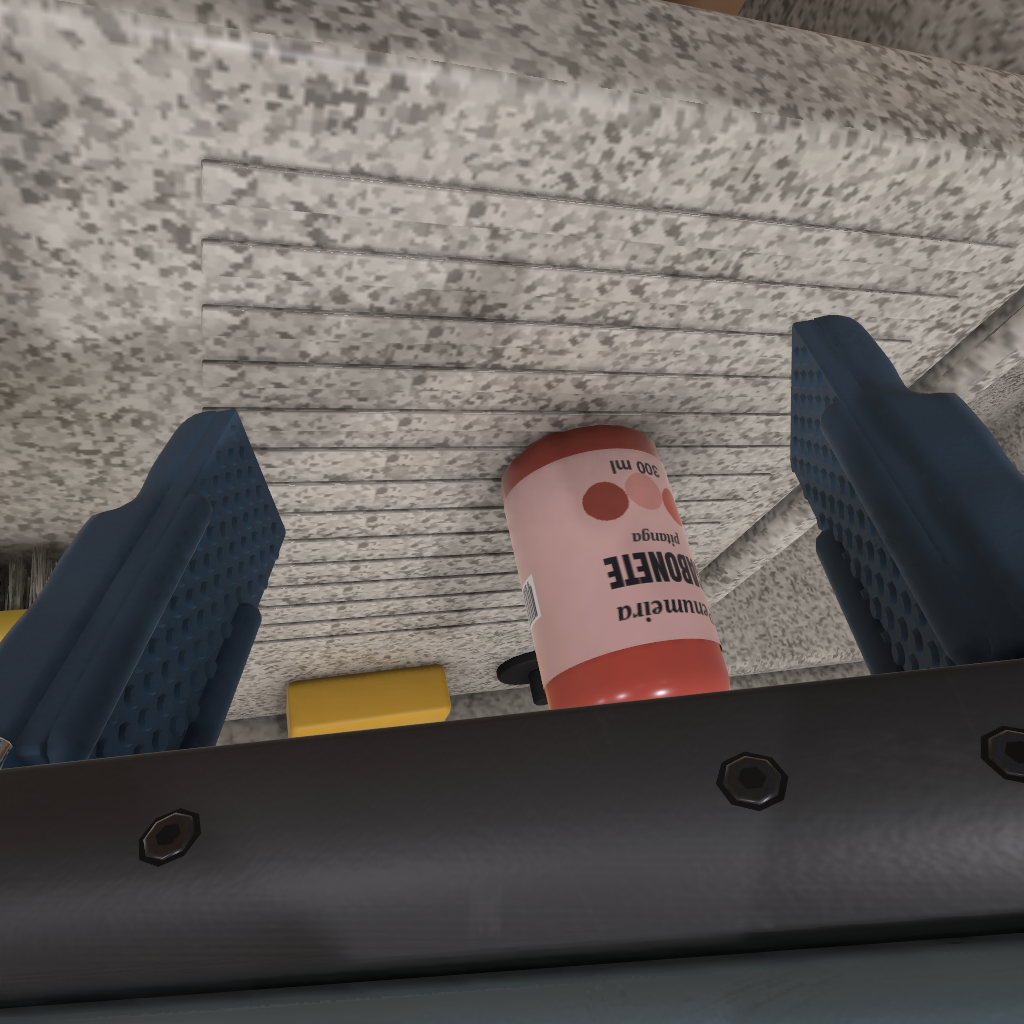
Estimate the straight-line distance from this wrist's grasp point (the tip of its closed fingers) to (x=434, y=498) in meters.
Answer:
0.207

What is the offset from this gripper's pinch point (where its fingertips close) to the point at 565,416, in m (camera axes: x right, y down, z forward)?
(0.019, -0.022, 0.164)

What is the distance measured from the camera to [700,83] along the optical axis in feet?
0.701

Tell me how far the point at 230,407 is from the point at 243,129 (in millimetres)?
105

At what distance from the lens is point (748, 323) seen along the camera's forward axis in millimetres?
291

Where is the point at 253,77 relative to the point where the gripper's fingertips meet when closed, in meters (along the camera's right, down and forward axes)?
(-0.055, -0.077, 0.025)

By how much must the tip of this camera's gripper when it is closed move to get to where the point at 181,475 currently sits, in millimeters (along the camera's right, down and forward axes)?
(-52, 8, -20)

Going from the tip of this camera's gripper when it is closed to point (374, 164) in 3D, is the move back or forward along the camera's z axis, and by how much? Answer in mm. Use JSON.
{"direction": "forward", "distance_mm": 50}

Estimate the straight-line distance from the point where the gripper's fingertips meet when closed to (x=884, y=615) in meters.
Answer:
0.069

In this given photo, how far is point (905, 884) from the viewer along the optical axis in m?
0.052

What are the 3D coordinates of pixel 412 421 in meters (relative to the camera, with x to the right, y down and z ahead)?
(-0.035, -0.032, 0.300)

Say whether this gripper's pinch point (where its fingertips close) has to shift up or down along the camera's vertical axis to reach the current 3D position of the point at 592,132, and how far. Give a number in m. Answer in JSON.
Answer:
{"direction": "up", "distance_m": 0.078}

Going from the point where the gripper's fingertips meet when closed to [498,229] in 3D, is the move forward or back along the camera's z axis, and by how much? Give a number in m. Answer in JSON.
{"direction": "forward", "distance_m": 0.074}

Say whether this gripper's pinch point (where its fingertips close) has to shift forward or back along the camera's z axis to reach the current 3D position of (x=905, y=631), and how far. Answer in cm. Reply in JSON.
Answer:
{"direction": "back", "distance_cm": 5.0}

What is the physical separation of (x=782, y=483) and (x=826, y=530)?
29.5cm

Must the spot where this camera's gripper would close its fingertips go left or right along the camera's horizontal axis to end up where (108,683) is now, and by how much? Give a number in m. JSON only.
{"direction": "left", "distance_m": 0.047}

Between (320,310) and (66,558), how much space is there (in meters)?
0.140

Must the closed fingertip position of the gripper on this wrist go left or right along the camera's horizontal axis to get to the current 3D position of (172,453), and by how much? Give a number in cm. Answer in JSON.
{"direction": "left", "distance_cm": 5.6}

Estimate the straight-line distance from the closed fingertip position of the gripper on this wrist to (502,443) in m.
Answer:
0.176

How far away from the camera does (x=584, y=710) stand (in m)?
0.068
